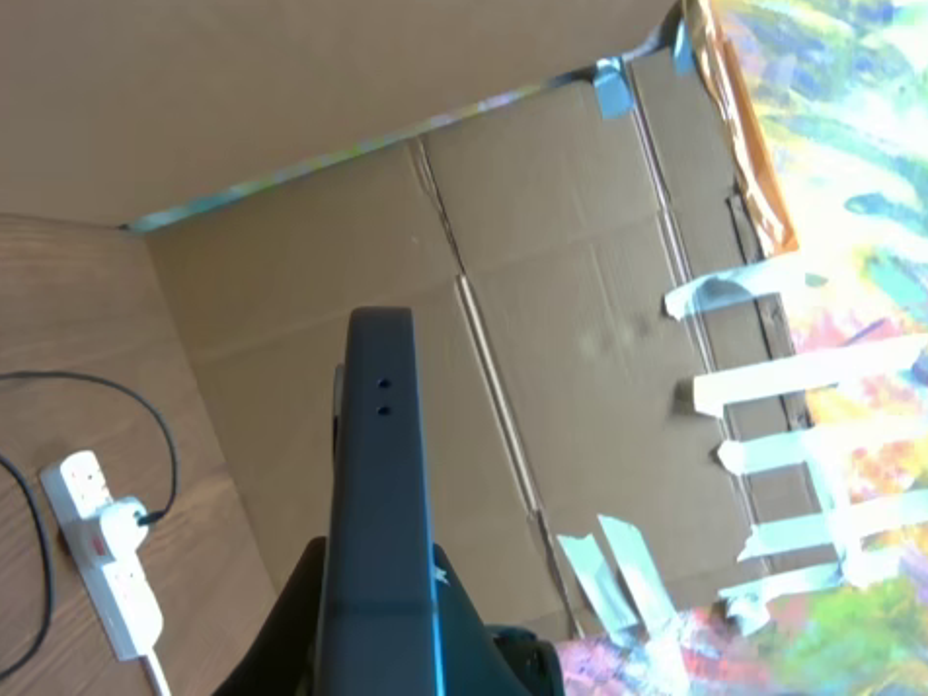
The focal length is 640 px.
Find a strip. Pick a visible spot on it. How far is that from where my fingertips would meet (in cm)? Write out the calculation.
Where the fingertips would meet: pixel (379, 569), depth ≈ 9.5 cm
Strip: pixel (823, 367), depth ≈ 91.5 cm
Forward = object depth − fingertip depth = 91.5 − 9.5 = 82.0 cm
Right of the fingertips ≈ 64.0 cm
Down from the fingertips ≈ -0.2 cm
Total distance = √(forward² + right² + down²) = √(82.0² + 64.0² + (-0.2)²) = 104.0 cm
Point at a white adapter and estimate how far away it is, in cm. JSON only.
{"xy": [104, 533], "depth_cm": 57.8}
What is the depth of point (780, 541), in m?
0.941
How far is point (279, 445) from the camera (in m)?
0.990
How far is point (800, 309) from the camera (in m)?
0.910
